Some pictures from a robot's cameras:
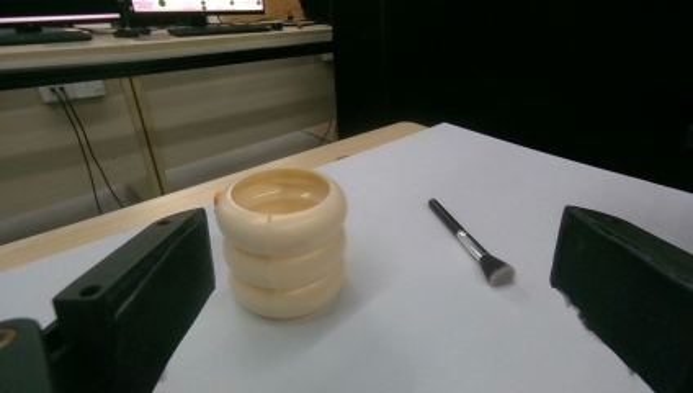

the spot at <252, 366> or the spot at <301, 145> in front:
spot at <252, 366>
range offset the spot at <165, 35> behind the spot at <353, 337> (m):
1.17
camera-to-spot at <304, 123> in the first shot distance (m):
1.94
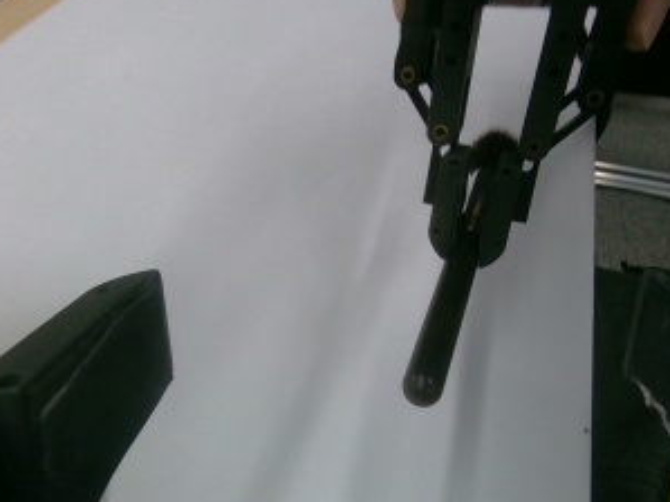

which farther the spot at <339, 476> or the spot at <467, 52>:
spot at <339, 476>
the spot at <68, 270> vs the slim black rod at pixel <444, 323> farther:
spot at <68, 270>
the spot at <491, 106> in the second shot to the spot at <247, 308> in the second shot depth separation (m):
0.10
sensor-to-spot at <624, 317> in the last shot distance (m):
0.34
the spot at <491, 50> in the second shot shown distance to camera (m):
0.41
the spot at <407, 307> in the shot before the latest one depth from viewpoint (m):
0.31
